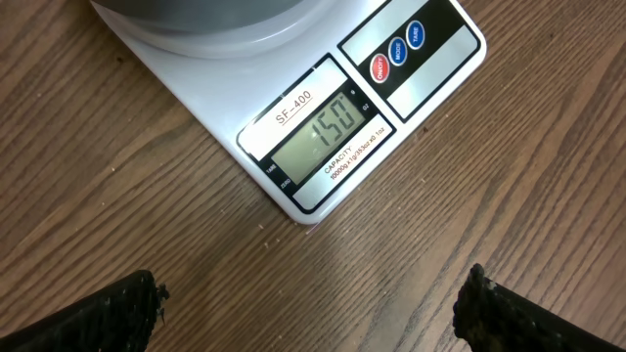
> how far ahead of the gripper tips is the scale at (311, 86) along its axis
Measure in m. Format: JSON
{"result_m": 0.099}
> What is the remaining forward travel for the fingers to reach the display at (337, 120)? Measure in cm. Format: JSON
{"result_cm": 9.3}
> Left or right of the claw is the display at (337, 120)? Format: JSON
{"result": "right"}
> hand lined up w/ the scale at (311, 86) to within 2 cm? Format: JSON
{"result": false}
